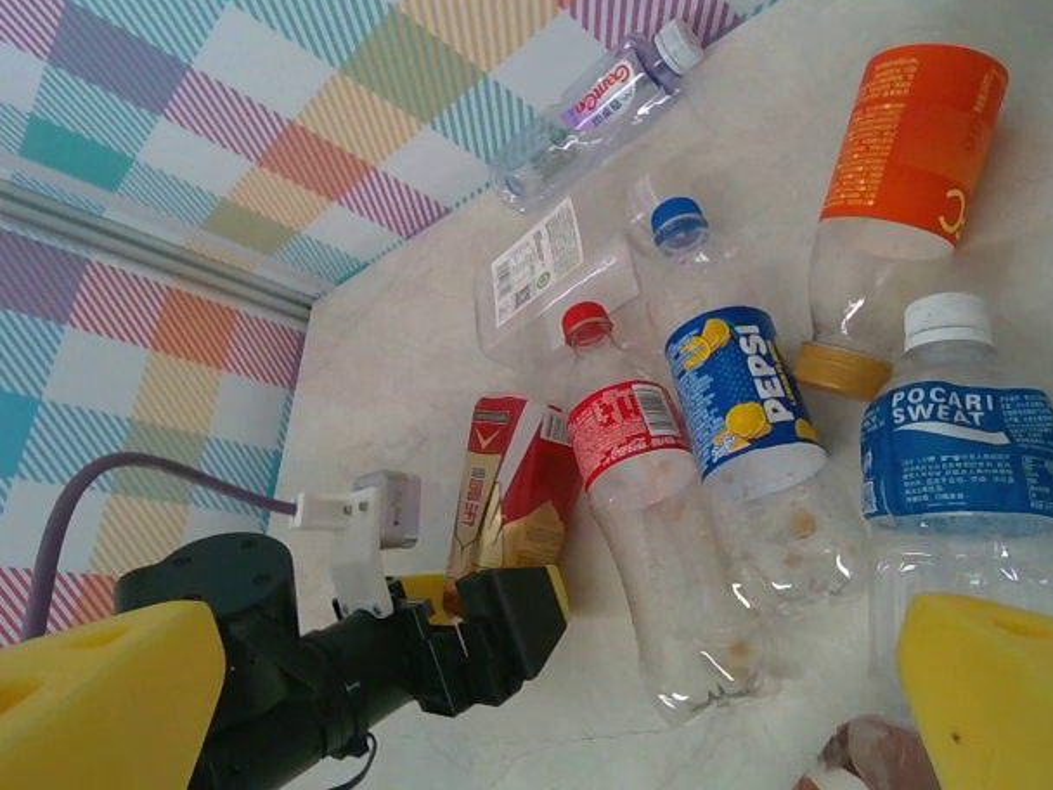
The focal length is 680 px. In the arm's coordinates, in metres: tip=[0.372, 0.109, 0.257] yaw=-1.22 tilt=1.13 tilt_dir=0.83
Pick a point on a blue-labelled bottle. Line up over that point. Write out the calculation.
Blue-labelled bottle: at (783, 513)
Where the gripper would land: (1031, 685)
Offset right in the picture ≈ -0.080 m
Offset up in the picture ≈ 0.079 m
Picture right, in the arm's axes = (cos(yaw), sin(yaw)) = (cos(-1.22), sin(-1.22)) = (0.344, -0.939)
Picture up, in the arm's axes = (-sin(yaw), cos(yaw)) = (0.939, 0.344)
Move = offset right × picture right + offset up × picture up = -0.080 × (0.344, -0.939) + 0.079 × (0.939, 0.344) = (0.047, 0.102) m
New position = tip + move = (0.372, 0.109) + (0.047, 0.102) = (0.419, 0.211) m
Length of the move = √(0.047² + 0.102²) = 0.112 m
Lined up before the move (within 0.02 m)? 0.112 ≥ 0.02, so no
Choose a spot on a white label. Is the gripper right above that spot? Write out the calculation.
White label: at (548, 252)
Where the gripper would land: (1031, 685)
Offset right in the picture ≈ -0.192 m
Offset up in the picture ≈ 0.274 m
Picture right, in the arm's axes = (cos(yaw), sin(yaw)) = (cos(-1.22), sin(-1.22)) = (0.344, -0.939)
Picture up, in the arm's axes = (-sin(yaw), cos(yaw)) = (0.939, 0.344)
Move = offset right × picture right + offset up × picture up = -0.192 × (0.344, -0.939) + 0.274 × (0.939, 0.344) = (0.191, 0.275) m
New position = tip + move = (0.372, 0.109) + (0.191, 0.275) = (0.563, 0.384) m
Length of the move = √(0.191² + 0.275²) = 0.335 m
Lined up (within 0.02 m)? 0.335 ≥ 0.02, so no
